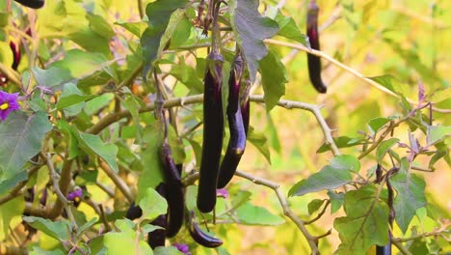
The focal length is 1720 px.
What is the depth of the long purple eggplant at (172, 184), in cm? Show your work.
Edge pixels: (167, 143), (174, 236)
Physical size ≈ 12.9 cm
Size in pixels = √((174 - 167)² + (236 - 143)²) = 93 px
Depth = focal length × physical size / size in pixels = 1720 × 12.9 / 93 = 238.6 cm
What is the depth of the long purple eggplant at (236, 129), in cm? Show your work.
Edge pixels: (238, 53), (223, 188)
Physical size ≈ 17.0 cm
Size in pixels = √((238 - 223)² + (188 - 53)²) = 136 px
Depth = focal length × physical size / size in pixels = 1720 × 17.0 / 136 = 215.0 cm
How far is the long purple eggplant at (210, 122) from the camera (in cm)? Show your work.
Edge pixels: (216, 52), (206, 213)
Physical size ≈ 20.0 cm
Size in pixels = √((216 - 206)² + (213 - 52)²) = 161 px
Depth = focal length × physical size / size in pixels = 1720 × 20.0 / 161 = 213.7 cm
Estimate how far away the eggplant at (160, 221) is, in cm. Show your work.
Edge pixels: (161, 182), (154, 248)
Physical size ≈ 9.3 cm
Size in pixels = √((161 - 154)² + (248 - 182)²) = 66 px
Depth = focal length × physical size / size in pixels = 1720 × 9.3 / 66 = 242.4 cm
